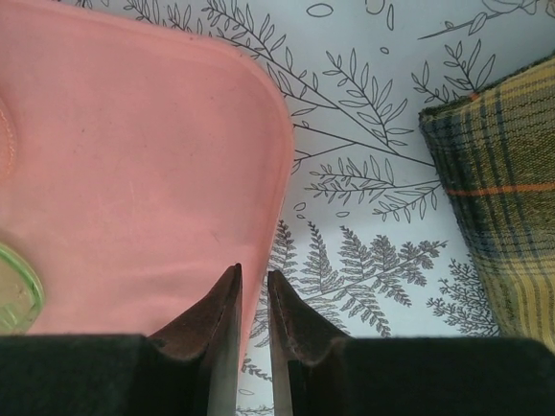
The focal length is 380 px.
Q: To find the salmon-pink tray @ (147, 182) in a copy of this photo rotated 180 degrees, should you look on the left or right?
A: right
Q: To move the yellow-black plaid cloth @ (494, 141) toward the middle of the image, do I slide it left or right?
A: left
